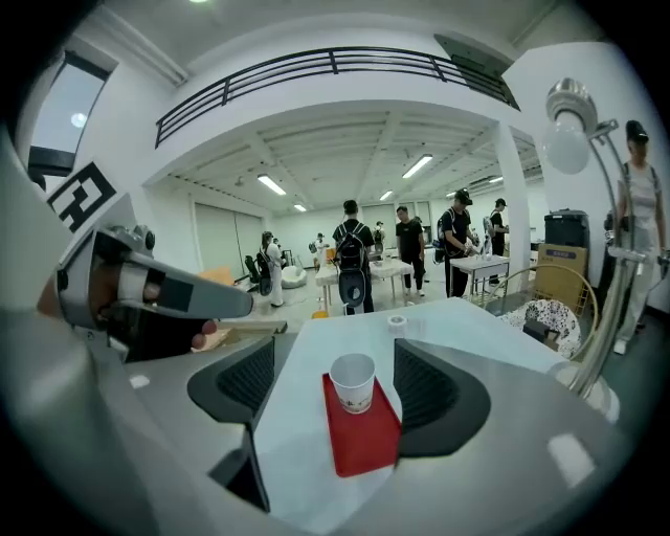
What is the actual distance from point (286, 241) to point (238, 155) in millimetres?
3444

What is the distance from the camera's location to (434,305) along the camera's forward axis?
1.665 ft

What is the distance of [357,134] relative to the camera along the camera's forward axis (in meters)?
2.084

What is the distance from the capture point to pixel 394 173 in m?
3.734

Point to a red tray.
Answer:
[364, 436]

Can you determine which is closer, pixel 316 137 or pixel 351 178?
pixel 316 137

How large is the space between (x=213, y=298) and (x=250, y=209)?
5556mm

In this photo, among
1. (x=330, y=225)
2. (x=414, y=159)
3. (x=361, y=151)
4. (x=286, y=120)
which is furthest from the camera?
(x=330, y=225)

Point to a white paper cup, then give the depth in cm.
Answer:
(354, 380), 23.2 cm

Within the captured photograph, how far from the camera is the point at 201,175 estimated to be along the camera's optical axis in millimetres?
2281

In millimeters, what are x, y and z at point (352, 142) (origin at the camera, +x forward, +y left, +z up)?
(2323, -318, 2060)

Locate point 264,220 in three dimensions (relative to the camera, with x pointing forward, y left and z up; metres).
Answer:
(5.577, 2.602, 1.615)

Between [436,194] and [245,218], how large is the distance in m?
6.400

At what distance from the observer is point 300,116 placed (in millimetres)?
1326

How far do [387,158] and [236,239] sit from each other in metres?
4.654

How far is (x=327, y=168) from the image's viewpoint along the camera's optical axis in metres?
3.218

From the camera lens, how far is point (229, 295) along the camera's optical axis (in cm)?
11.2

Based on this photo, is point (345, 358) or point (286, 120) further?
point (286, 120)

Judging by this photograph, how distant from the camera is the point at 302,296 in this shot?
358.4 centimetres
